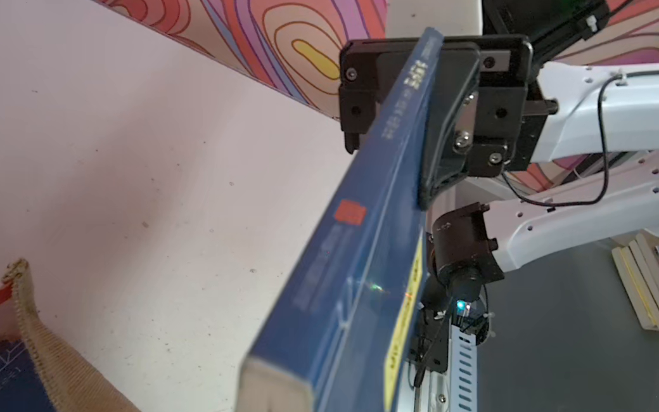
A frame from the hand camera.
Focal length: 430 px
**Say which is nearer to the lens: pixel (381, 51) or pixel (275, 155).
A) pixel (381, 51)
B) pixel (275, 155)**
A) pixel (381, 51)

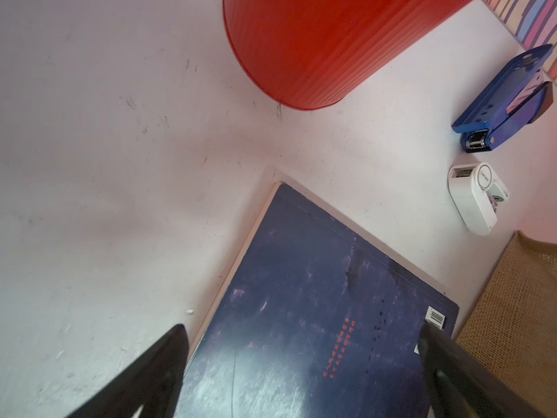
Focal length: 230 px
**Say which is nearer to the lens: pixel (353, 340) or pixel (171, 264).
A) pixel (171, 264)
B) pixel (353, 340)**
A) pixel (171, 264)

